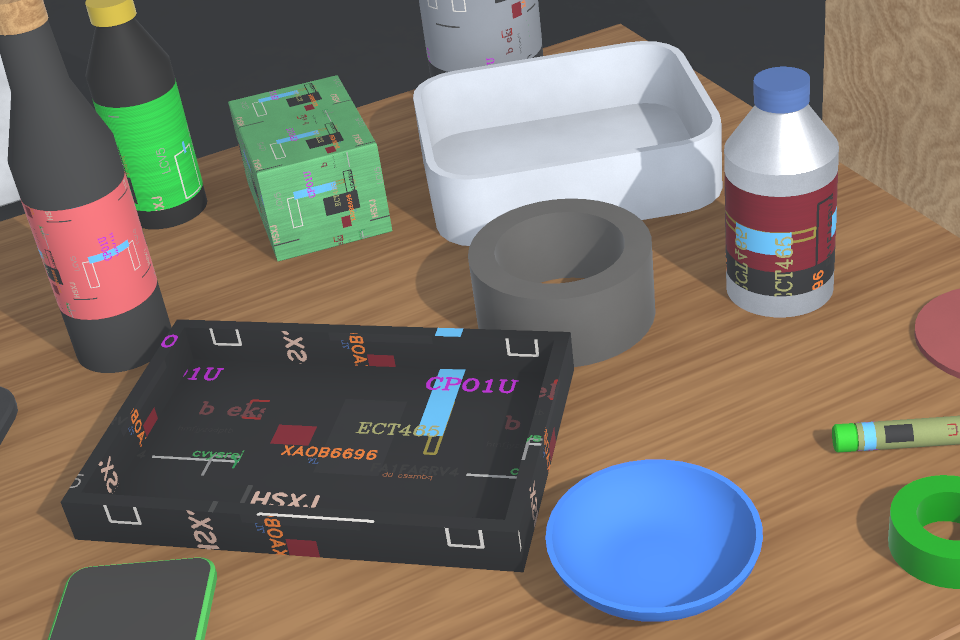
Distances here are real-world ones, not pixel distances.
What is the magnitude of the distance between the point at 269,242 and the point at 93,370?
159 millimetres

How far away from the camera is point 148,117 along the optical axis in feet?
3.064

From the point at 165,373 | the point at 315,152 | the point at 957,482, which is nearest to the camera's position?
the point at 957,482

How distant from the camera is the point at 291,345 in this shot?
82.2 centimetres

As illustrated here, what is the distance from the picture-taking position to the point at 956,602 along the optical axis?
62.9 cm

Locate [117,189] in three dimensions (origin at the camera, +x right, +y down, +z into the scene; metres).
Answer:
(-0.206, -0.074, 0.796)

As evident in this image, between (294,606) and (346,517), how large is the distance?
0.049 meters

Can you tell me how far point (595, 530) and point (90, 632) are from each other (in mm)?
245

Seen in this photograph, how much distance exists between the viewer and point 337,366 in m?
0.822

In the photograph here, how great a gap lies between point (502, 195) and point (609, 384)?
17.0 centimetres

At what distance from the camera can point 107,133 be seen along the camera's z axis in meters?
0.789

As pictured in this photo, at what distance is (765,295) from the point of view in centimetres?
81.0

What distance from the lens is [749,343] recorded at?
79.9cm

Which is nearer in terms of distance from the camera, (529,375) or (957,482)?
(957,482)

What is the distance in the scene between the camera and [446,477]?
0.732 meters

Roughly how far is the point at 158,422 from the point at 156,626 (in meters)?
0.164

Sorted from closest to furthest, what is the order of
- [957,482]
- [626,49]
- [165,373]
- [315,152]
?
[957,482] < [165,373] < [315,152] < [626,49]

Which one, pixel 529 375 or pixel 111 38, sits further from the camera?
pixel 111 38

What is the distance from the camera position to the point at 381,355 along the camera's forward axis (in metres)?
0.812

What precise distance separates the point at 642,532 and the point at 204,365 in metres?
0.299

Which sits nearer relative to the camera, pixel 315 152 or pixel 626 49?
pixel 315 152

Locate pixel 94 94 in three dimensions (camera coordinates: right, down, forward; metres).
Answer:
(-0.256, -0.150, 0.931)

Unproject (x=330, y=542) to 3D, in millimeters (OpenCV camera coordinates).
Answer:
(-74, 110, 691)
